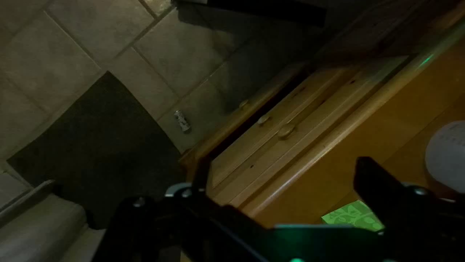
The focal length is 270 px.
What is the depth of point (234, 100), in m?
1.26
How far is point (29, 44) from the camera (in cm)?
111.2
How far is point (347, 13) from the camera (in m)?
1.21
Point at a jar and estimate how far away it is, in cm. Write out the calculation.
Position in the image: (448, 157)
Edge pixels: (444, 125), (444, 185)
Apparent size = 185 - 125 = 60 px
Physical size ≈ 9.3 cm
Depth = focal length × physical size / apparent size = 270 × 9.3 / 60 = 41.9 cm
